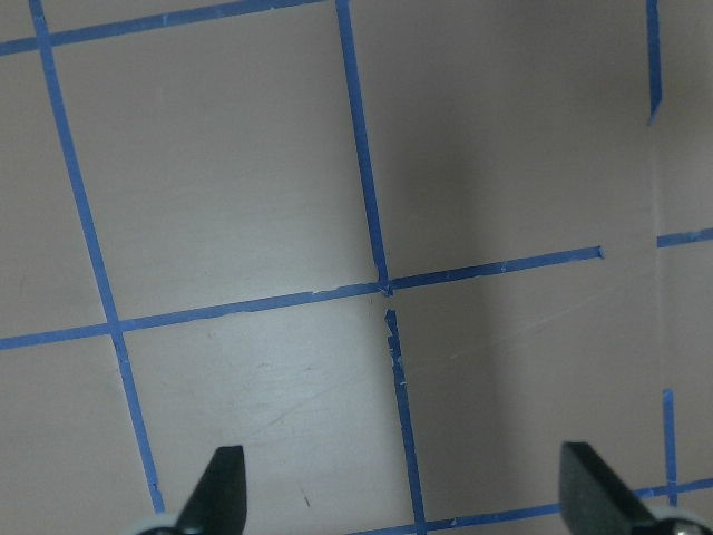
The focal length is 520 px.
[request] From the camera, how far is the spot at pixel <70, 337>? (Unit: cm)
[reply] 45.2 cm.
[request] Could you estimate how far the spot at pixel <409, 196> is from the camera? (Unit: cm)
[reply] 43.3 cm.
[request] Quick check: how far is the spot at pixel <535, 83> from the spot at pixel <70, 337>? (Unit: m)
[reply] 0.448 m.
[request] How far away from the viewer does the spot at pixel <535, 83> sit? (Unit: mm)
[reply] 415 mm.
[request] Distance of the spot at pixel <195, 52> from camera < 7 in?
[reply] No.
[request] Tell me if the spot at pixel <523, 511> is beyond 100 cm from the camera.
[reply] No.
